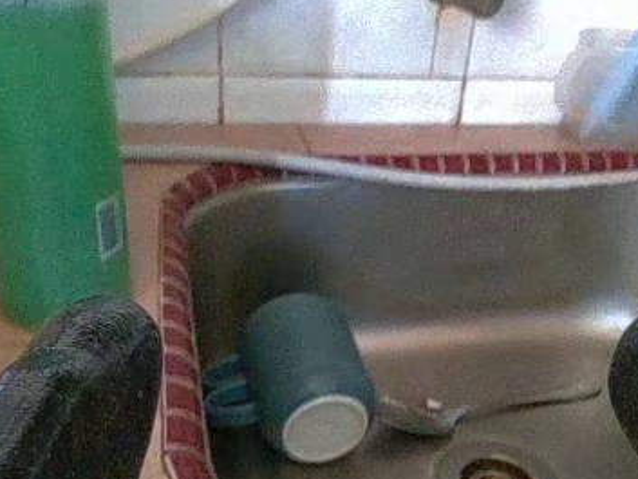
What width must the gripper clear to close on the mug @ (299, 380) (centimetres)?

roughly 9.8 cm

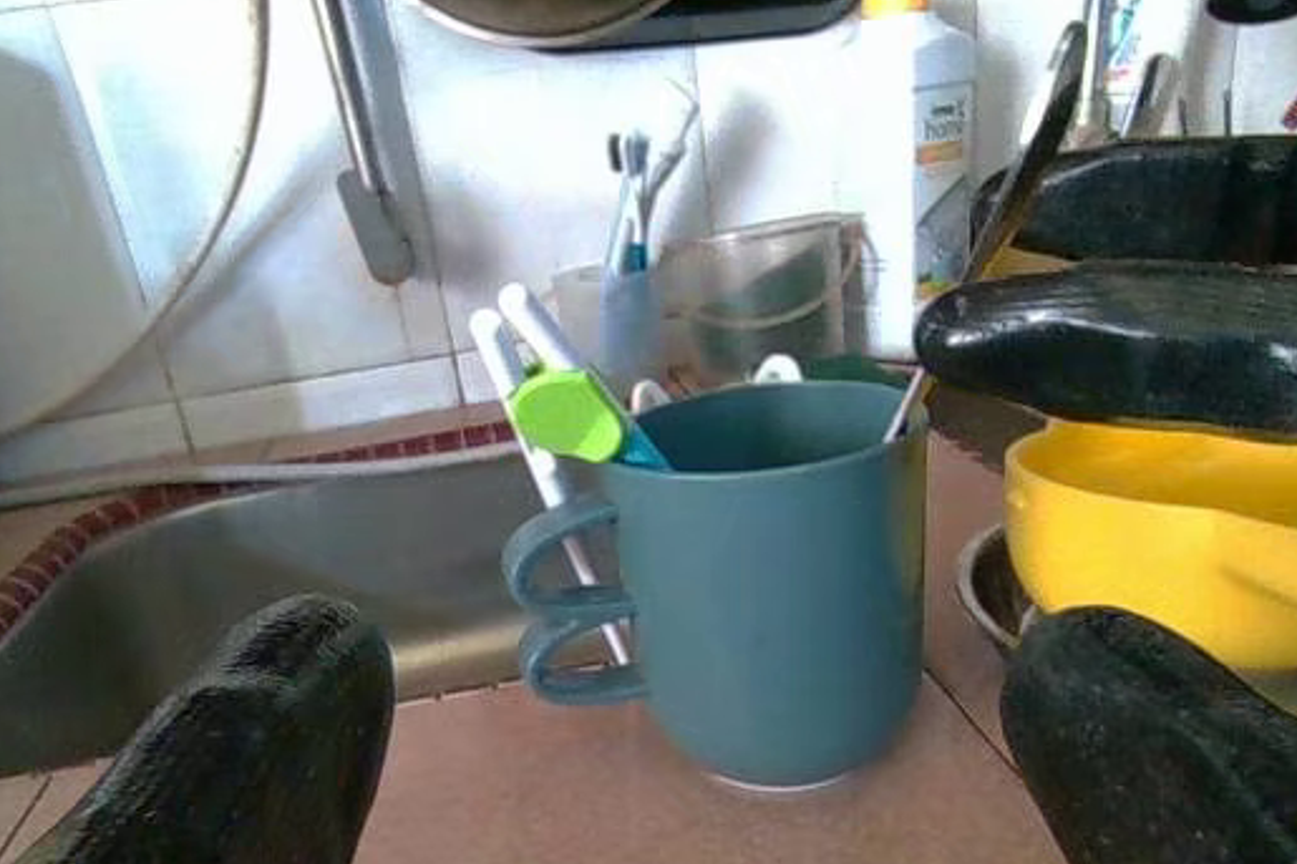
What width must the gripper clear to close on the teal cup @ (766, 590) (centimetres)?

roughly 10.6 cm

